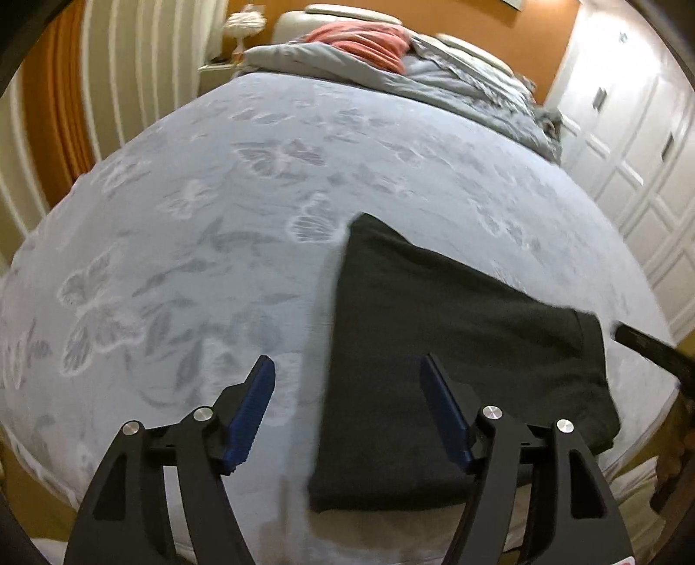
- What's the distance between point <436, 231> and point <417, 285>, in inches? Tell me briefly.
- Approximately 4.8 inches.
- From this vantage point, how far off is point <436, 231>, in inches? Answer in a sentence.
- It's about 12.0 inches away.
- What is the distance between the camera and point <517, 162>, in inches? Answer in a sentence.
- Point <517, 162> sits about 26.8 inches away.
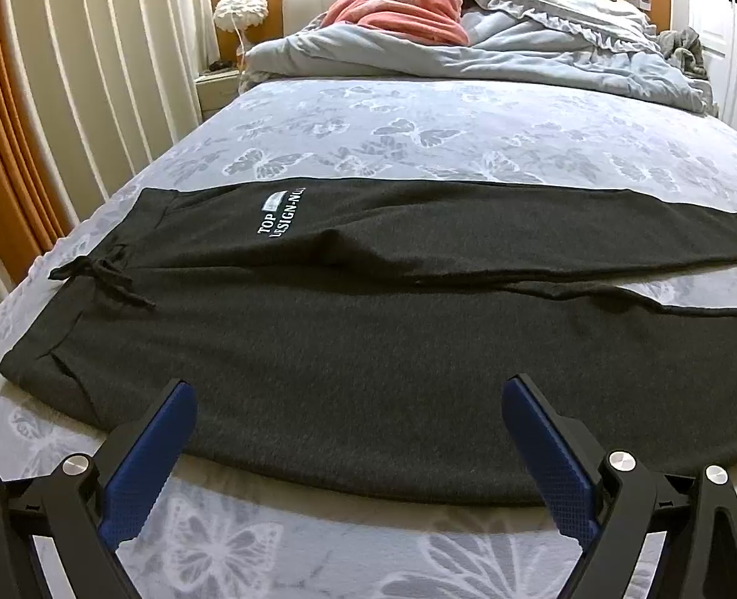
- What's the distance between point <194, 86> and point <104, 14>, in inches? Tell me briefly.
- Approximately 27.5 inches.
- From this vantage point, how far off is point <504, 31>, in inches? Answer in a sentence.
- It's about 42.1 inches away.
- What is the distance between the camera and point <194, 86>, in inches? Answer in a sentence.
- Point <194, 86> sits about 61.7 inches away.
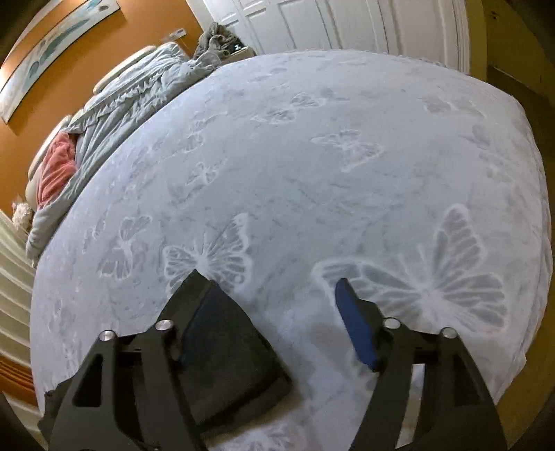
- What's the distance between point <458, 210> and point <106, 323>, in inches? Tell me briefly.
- Approximately 16.3 inches.
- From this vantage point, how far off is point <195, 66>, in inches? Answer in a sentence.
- It's about 30.8 inches away.
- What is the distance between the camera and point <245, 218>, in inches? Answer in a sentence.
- Point <245, 218> sits about 8.0 inches away.
